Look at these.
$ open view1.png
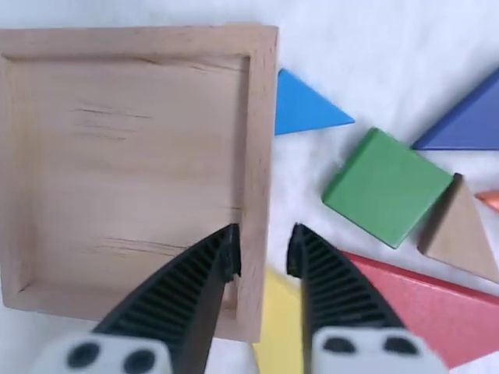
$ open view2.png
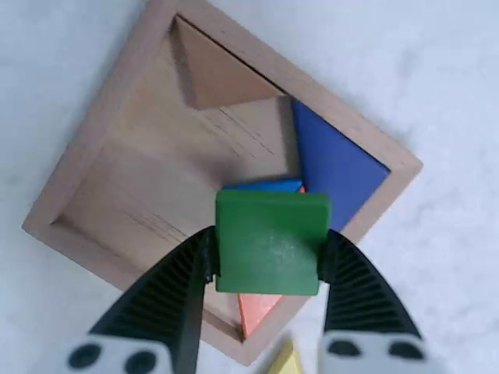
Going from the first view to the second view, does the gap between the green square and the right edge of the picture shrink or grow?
Grow
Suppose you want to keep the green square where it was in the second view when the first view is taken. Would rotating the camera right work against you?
No
